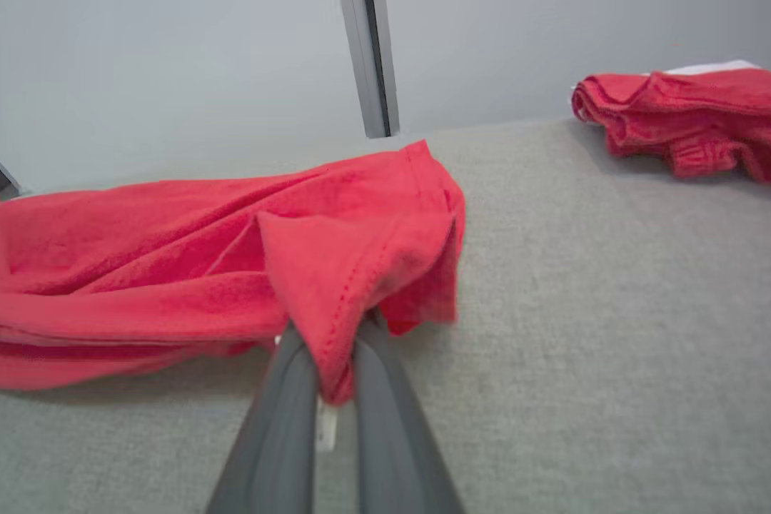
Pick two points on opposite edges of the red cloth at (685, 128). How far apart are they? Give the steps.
True size ≈ 5.6 cm
Edges: (685, 76), (685, 176)
Size in the image = 176 - 76 = 100 px
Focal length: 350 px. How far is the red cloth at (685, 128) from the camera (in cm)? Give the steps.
Distance from the camera = focal length · true size / size in the image = 350 · 5.6 / 100 = 19.6 cm
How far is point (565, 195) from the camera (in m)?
0.215
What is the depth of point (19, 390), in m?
0.191
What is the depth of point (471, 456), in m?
0.122
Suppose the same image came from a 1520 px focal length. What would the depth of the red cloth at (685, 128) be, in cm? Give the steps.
Distance from the camera = focal length · true size / size in the image = 1520 · 5.6 / 100 = 85.1 cm
